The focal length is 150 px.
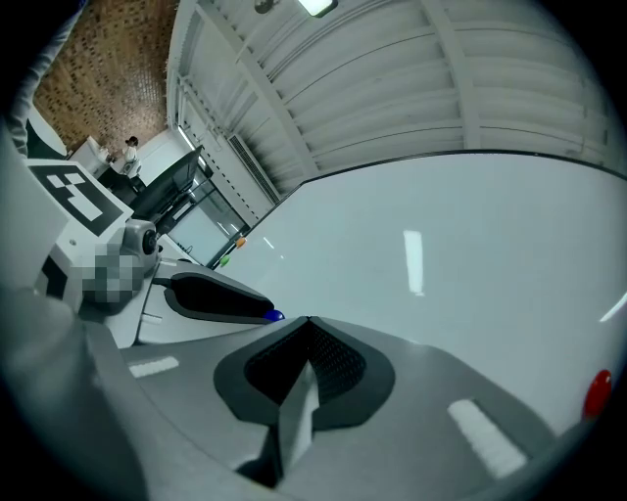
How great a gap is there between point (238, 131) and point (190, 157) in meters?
1.99

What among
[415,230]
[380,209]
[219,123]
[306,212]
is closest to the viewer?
[415,230]

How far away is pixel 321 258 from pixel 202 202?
4817 millimetres

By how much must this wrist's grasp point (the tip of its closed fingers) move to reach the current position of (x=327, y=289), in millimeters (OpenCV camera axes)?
(24, -11, 36)

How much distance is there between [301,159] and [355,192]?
169.4cm

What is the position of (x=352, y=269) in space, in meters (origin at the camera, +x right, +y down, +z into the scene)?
(0.041, 0.023, 0.145)

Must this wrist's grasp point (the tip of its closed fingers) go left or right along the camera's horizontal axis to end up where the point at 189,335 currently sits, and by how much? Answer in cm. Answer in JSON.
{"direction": "left", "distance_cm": 6.1}

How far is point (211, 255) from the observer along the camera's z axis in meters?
4.00

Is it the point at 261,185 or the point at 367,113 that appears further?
the point at 261,185

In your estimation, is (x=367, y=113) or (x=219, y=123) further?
(x=219, y=123)

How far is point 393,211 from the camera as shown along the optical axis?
17.3cm

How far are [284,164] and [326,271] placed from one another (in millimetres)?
2394

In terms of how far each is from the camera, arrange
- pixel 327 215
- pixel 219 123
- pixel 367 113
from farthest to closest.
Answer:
1. pixel 219 123
2. pixel 367 113
3. pixel 327 215

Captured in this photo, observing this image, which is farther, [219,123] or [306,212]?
[219,123]

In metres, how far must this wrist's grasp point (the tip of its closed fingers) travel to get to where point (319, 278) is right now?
0.06

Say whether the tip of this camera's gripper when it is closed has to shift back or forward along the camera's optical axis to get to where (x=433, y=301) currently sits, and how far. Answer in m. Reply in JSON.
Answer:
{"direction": "back", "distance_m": 0.022}

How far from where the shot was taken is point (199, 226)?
143.45 inches

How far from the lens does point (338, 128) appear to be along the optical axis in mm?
1279

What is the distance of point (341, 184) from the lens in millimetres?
325

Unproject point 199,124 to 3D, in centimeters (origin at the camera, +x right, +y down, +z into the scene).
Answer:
(-244.7, -269.1, 226.1)

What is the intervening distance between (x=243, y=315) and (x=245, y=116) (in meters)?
2.72

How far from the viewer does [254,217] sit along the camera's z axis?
4593 millimetres

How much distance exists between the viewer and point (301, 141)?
158.1 cm

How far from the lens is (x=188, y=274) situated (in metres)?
0.11

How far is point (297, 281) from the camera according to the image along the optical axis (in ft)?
0.57

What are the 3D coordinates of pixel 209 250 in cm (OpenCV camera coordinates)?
(-300.8, 13.0, 394.1)

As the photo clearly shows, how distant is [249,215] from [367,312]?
16.179 ft
